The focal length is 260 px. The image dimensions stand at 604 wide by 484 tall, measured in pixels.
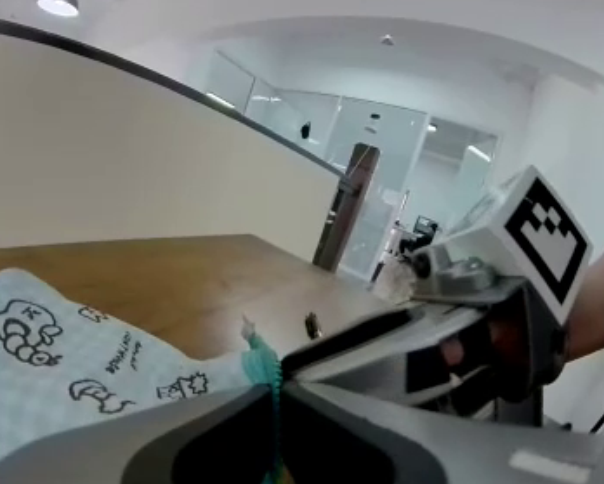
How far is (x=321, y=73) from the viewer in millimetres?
3690

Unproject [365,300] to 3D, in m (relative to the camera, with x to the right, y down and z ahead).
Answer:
(0.122, 0.112, 0.488)

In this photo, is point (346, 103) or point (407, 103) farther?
point (346, 103)

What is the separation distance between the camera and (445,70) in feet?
9.520

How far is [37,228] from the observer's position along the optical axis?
246mm

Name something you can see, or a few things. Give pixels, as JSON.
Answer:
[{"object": "teal zip", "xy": [269, 375]}]

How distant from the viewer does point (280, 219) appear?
0.801 metres

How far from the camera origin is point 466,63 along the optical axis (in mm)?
2731

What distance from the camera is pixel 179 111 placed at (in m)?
0.383

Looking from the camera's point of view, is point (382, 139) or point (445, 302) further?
point (382, 139)

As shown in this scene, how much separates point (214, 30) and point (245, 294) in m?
3.556

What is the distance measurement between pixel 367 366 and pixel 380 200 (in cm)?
382.1

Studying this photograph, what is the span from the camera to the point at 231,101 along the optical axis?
12.213 ft

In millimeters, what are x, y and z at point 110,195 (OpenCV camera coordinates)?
(-282, -74, 329)

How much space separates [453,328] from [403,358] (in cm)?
2.7

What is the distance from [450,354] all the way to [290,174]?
0.712 m

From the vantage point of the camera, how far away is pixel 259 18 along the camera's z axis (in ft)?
7.424

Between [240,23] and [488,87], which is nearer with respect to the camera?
[240,23]
